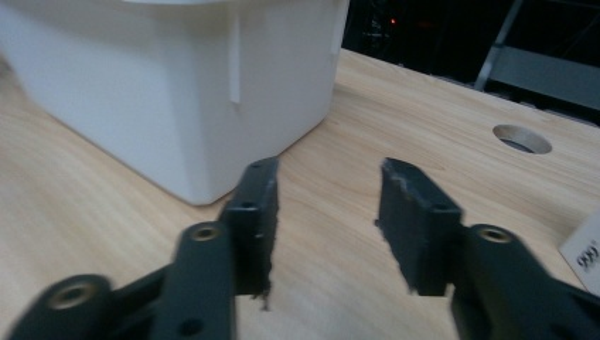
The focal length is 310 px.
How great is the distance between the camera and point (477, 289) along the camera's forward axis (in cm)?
6.3

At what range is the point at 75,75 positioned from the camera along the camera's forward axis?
0.177m

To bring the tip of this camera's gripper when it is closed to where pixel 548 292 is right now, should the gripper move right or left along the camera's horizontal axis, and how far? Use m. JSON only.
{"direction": "right", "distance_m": 0.035}

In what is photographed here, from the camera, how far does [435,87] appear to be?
1.198 ft

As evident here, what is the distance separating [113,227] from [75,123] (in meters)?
0.097

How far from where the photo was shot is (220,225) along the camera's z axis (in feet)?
0.240

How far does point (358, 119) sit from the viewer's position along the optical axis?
290mm

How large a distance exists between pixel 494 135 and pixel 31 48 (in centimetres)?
36.8

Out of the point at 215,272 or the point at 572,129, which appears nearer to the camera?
the point at 215,272

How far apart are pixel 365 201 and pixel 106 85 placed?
0.544ft

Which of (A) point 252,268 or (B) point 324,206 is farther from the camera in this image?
(B) point 324,206

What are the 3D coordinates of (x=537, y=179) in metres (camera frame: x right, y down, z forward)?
(0.187, 0.007, 0.239)

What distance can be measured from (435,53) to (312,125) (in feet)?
4.711

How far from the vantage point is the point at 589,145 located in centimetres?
28.7

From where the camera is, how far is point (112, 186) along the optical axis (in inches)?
7.74

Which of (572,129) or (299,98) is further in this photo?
(572,129)

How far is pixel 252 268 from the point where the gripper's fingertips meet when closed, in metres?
0.044

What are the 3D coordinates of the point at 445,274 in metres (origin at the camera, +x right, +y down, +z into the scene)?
(0.037, 0.026, 0.077)

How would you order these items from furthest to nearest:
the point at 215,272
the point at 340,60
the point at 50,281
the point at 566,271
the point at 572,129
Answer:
the point at 340,60, the point at 572,129, the point at 566,271, the point at 50,281, the point at 215,272

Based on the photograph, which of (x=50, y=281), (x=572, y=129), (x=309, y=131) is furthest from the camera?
(x=572, y=129)

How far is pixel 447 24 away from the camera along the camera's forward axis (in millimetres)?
1353

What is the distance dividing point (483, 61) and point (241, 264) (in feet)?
5.285

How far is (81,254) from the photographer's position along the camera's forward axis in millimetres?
158

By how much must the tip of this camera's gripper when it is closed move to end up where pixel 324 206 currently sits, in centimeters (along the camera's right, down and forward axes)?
(0.8, 1.5, 8.5)

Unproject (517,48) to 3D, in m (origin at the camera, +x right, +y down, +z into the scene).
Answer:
(0.911, -0.507, 1.270)

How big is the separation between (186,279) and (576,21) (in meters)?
1.634

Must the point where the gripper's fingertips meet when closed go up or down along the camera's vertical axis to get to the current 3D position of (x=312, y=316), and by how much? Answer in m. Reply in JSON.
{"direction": "down", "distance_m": 0.059}
